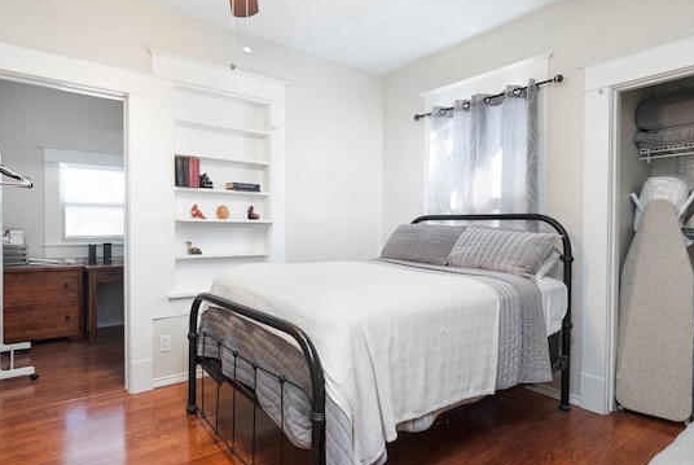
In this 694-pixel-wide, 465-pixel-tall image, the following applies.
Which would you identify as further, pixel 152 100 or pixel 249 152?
pixel 249 152

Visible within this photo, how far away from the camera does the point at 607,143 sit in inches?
107

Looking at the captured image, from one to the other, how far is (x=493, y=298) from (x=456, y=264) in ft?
2.63

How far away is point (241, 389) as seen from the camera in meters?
2.08

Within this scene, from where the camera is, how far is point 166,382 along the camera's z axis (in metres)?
3.02

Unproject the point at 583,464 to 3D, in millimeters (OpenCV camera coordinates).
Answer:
(1146, 1129, 2098)

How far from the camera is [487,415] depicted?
268 cm

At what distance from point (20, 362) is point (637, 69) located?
501 cm

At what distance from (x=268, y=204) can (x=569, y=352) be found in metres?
2.45

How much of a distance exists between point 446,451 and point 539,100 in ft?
7.92

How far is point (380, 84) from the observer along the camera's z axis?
4332mm

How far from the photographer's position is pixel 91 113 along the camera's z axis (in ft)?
14.7

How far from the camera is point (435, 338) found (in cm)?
180

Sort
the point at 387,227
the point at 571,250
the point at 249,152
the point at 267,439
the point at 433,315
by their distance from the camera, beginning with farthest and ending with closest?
the point at 387,227, the point at 249,152, the point at 571,250, the point at 267,439, the point at 433,315

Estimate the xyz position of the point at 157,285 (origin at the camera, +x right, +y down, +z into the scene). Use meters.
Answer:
(-1.36, 0.38, 2.97)

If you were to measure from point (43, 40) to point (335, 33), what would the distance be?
6.61 feet

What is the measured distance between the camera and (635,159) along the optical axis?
2996mm

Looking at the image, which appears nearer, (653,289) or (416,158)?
(653,289)

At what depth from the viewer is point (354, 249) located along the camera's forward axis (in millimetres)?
4158

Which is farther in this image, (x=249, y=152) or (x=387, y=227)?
(x=387, y=227)

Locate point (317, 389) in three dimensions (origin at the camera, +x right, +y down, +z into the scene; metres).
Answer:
(-0.10, 0.55, 1.46)

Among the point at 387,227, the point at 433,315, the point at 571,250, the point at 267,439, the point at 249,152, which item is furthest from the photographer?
the point at 387,227

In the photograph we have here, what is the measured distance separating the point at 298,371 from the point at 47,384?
2484mm
